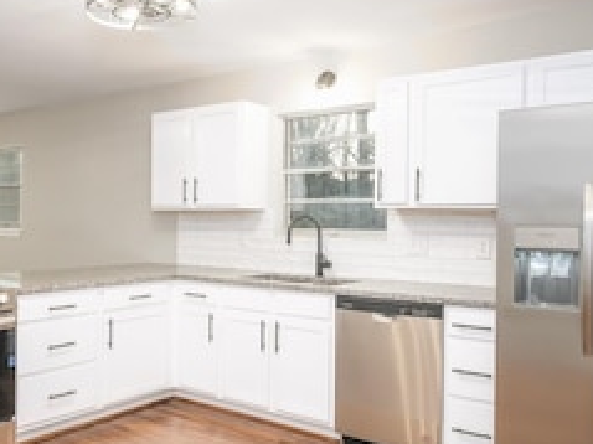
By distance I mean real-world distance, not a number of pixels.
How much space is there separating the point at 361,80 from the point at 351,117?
0.94ft

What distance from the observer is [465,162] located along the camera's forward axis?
12.1ft

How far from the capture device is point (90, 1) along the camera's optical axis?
2.76 metres

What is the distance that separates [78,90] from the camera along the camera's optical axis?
5555mm

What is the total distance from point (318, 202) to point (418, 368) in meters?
1.55

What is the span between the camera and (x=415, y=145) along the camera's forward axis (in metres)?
3.85

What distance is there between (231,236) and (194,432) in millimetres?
1605

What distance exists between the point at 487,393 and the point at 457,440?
0.31m

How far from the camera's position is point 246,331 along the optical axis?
4.17 m

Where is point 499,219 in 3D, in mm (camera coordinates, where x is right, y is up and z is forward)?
(911, 14, 3118)

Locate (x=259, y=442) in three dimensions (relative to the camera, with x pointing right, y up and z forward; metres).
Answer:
(-0.25, -1.32, 3.83)

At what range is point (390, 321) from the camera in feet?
11.9

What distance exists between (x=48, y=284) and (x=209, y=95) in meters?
2.15

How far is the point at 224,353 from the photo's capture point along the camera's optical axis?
4.27 meters

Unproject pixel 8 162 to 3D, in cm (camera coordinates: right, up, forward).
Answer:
(-337, 69, 699)

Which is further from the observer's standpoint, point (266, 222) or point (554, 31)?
point (266, 222)

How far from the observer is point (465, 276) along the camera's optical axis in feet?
13.2

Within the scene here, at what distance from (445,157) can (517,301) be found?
102cm

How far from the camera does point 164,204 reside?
4.95 meters
